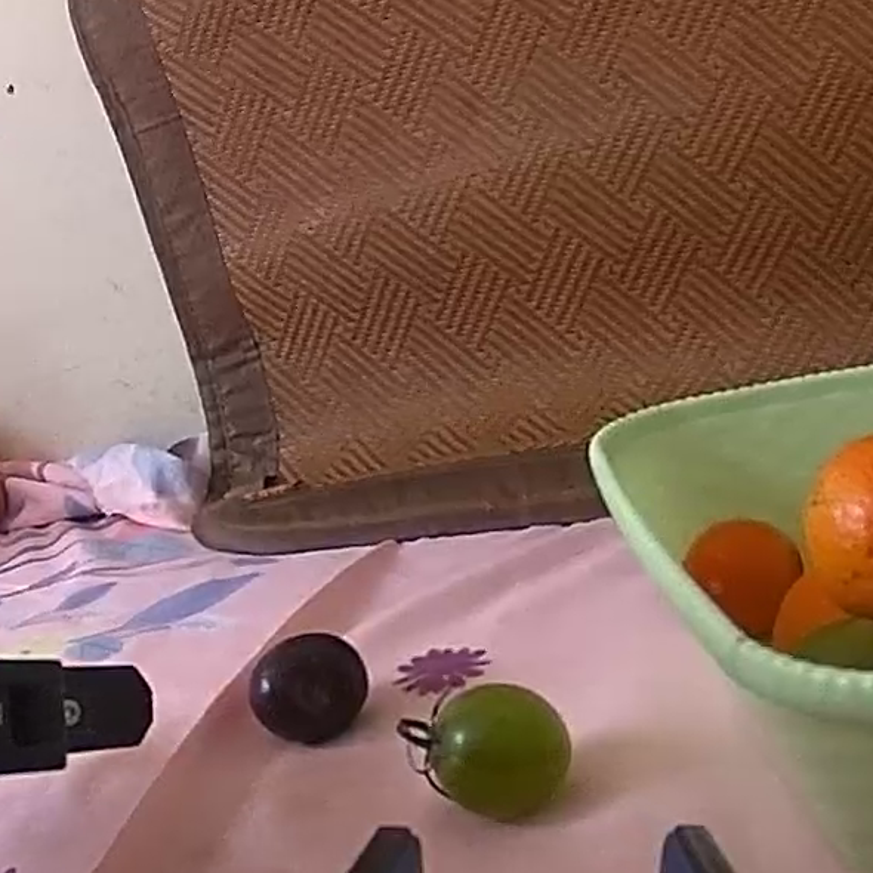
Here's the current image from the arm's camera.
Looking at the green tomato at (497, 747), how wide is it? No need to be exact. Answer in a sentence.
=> It's about 3cm across.
